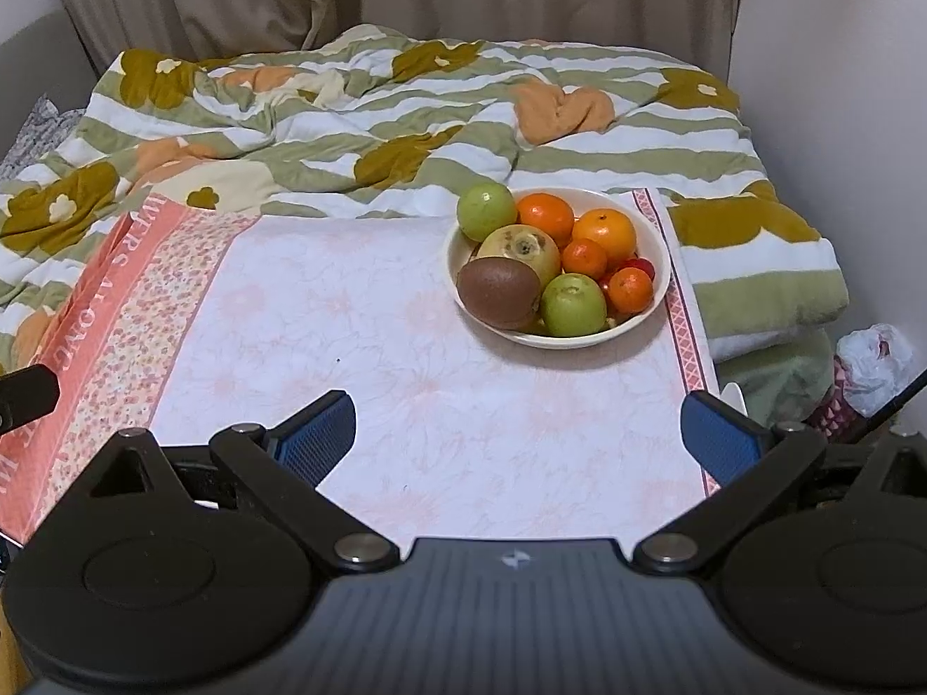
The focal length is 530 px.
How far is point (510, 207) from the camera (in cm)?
45.9
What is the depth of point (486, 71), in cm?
118.9
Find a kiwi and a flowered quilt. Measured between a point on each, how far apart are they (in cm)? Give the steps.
Kiwi: pixel (500, 292), depth ≈ 37.6 cm
Flowered quilt: pixel (375, 123), depth ≈ 105.4 cm
Difference in the image plane ≈ 43.3 cm
Depth difference = 105.4 - 37.6 = 67.8 cm
Straight-line distance = √(difference in the image plane² + depth difference²) = √(43.3² + 67.8²) = 80.4 cm
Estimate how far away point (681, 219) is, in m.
0.71
